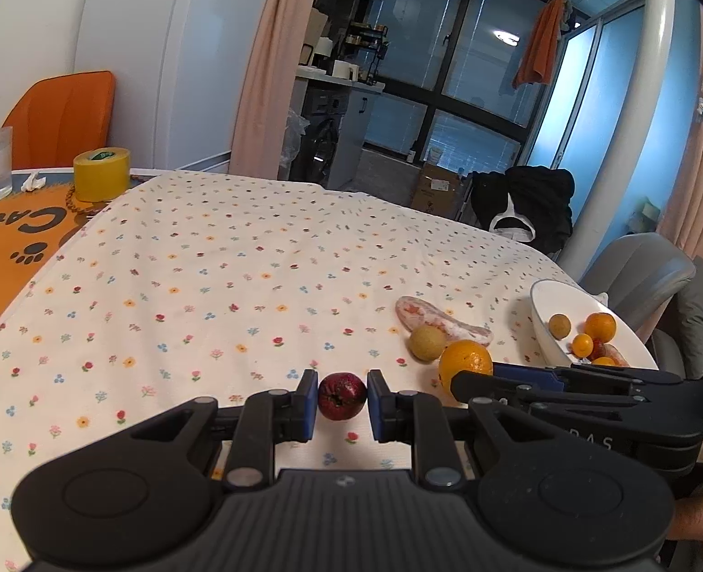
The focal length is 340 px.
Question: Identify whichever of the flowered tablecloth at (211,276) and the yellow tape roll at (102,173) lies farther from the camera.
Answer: the yellow tape roll

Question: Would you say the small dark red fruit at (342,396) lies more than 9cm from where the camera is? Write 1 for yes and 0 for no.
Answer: 1

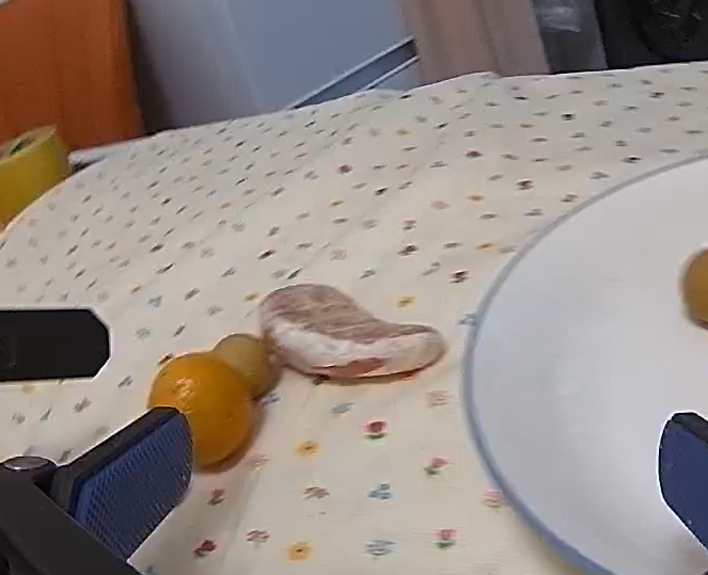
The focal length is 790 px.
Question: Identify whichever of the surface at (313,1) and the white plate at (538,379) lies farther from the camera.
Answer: the surface at (313,1)

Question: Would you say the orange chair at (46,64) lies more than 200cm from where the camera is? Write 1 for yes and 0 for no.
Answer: 0

